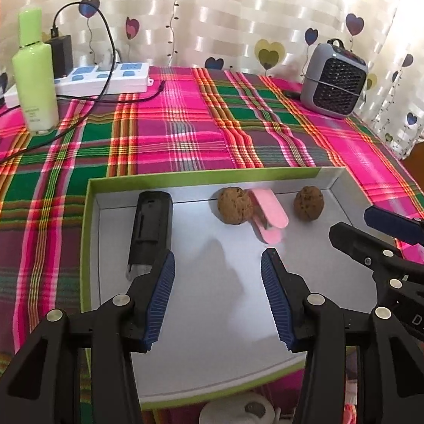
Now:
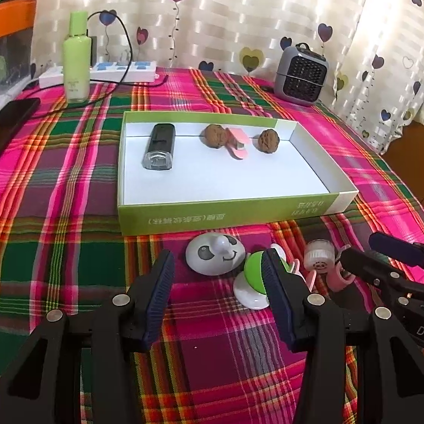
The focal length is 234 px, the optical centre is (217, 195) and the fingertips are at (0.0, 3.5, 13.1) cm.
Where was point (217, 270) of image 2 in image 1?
out of view
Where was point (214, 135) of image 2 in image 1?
[233, 211]
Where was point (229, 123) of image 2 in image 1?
[254, 181]
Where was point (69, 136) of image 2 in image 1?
[26, 205]
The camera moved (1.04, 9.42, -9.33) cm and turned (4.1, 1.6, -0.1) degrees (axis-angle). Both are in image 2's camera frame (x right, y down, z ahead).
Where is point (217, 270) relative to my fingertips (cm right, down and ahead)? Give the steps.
Match in image 1: out of view, so can't triangulate
Depth by eye: about 15.2 cm
Right of the camera: about 0.0 cm
Down from the camera: about 5.1 cm
From the fingertips = (right, down, depth) - fingertips = (0.0, 5.1, 15.2) - (0.0, 3.5, 13.1) = (0.0, 1.6, 2.1) cm
Would closing now pinch that exact spot? no
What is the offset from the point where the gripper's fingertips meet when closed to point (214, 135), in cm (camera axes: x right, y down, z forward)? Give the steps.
Match in image 1: (233, 211)
Lens distortion: small
With the camera's turn undone = (233, 211) rotated by (-4.1, -1.6, 0.1) degrees = (226, 228)
Shift in y = 228 - 135 = 93 px
Pixels from centre = 228 - 195 = 33 px
Depth = (focal length * move down - pixels from centre * move ahead) / shift = (234 * 9.42 - 33 * (-9.33)) / 93 = (2204.28 - (-307.89)) / 93 = 2512.17 / 93 = 27.0 cm
Right of the camera: about -0.3 cm
Down from the camera: about -7.1 cm
From the fingertips = (right, down, depth) - fingertips = (-0.3, -7.1, 27.0) - (0.0, 3.5, 13.1) = (-0.3, -10.6, 13.9) cm
Would closing now pinch that exact spot? no
